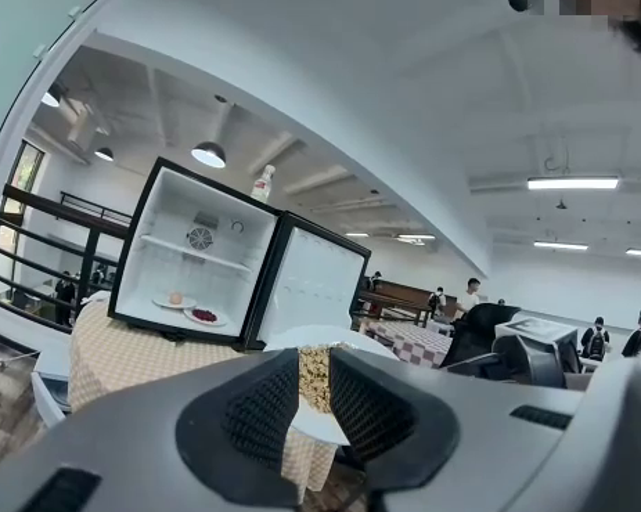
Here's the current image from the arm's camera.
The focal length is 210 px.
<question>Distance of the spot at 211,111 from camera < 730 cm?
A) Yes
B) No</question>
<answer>A</answer>
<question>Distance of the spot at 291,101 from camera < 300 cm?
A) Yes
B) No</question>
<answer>A</answer>
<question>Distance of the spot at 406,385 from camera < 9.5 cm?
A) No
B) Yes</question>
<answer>B</answer>
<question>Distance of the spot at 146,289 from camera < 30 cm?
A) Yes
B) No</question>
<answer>B</answer>
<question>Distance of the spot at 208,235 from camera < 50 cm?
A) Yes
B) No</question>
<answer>B</answer>
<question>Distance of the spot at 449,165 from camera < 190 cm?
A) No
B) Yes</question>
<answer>A</answer>
